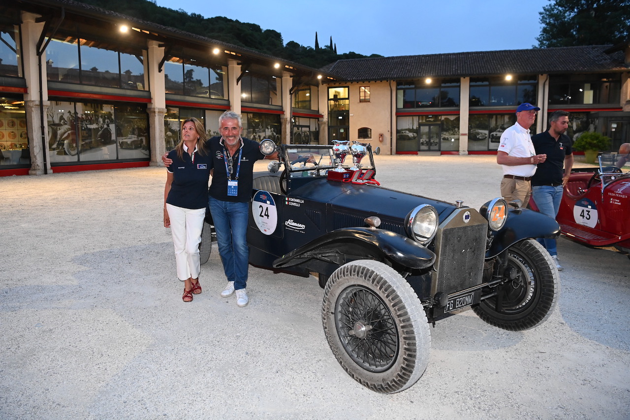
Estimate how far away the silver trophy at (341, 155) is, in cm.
457.4
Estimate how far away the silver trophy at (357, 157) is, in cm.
455.5
